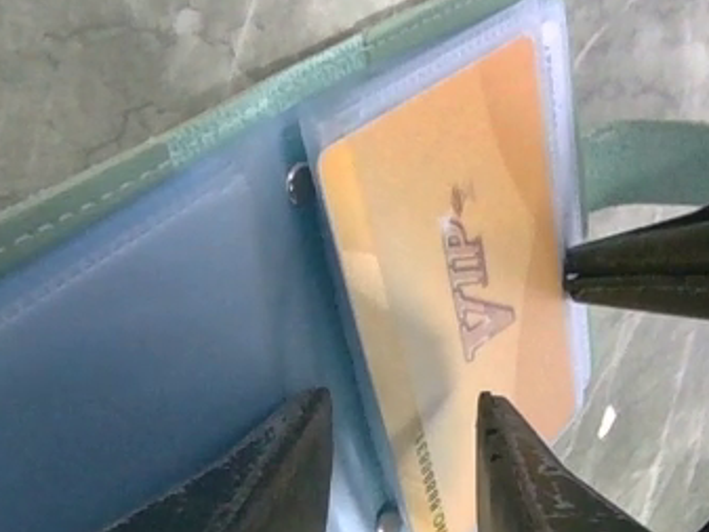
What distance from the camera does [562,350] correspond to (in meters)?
0.188

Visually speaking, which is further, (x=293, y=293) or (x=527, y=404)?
(x=527, y=404)

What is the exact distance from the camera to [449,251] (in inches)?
6.17

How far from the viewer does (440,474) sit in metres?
0.168

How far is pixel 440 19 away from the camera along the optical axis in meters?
0.163

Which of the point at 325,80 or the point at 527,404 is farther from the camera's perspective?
the point at 527,404

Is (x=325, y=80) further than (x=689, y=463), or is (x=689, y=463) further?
(x=689, y=463)

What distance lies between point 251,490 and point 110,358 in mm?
30

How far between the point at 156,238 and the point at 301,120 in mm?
30

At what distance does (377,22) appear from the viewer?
0.153 metres

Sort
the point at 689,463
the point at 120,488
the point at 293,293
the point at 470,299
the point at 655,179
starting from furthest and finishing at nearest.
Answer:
the point at 689,463 → the point at 655,179 → the point at 470,299 → the point at 293,293 → the point at 120,488

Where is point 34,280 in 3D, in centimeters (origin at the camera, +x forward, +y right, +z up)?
(11.0, -3.7, -0.2)

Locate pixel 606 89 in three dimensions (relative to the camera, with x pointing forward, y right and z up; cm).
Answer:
(21.5, 6.1, 4.2)

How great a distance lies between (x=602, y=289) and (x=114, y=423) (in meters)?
0.100

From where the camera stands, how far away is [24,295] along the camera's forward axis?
0.356 ft

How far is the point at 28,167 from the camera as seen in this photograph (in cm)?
11.3

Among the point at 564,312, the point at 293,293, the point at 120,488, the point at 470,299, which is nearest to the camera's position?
the point at 120,488

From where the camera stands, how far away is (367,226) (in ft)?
0.474

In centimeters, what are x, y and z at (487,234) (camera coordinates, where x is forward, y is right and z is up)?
(16.4, 2.4, 0.6)

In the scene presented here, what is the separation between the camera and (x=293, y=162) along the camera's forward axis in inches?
5.43

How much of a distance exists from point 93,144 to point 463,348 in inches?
2.97
